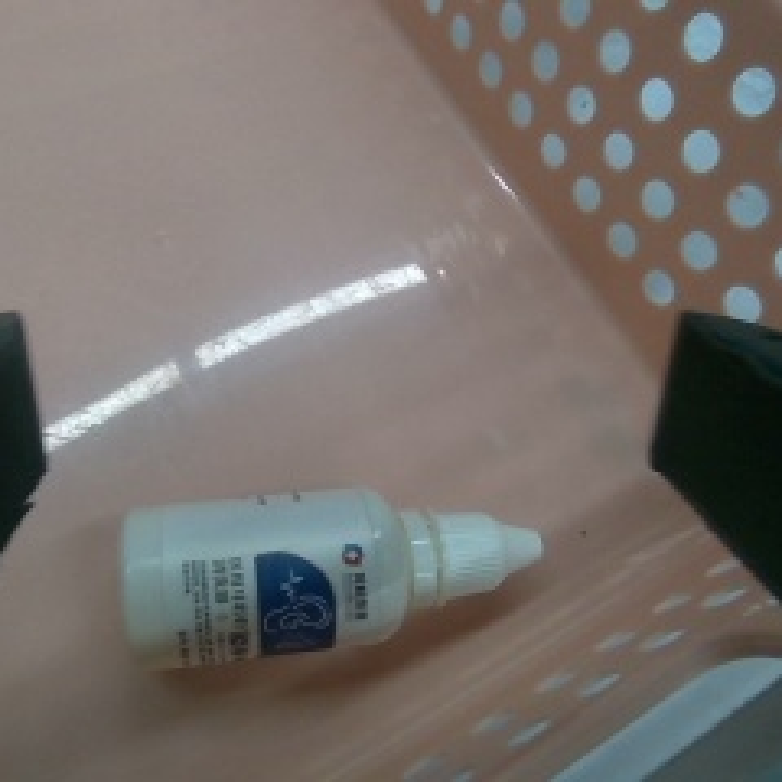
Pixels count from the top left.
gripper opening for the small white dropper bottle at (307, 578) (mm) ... 28
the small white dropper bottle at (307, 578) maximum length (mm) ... 82
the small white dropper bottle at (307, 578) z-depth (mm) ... 128
